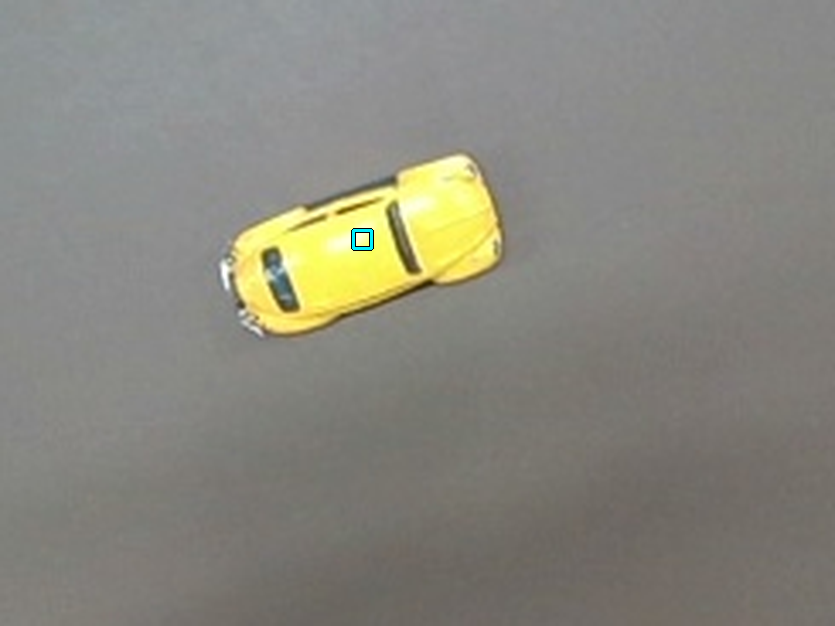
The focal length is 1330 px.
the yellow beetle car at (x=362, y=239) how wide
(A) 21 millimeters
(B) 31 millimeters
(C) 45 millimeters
C
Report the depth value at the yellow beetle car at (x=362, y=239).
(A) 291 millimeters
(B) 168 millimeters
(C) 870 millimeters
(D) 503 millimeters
D
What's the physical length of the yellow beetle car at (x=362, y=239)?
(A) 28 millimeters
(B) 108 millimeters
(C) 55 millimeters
B
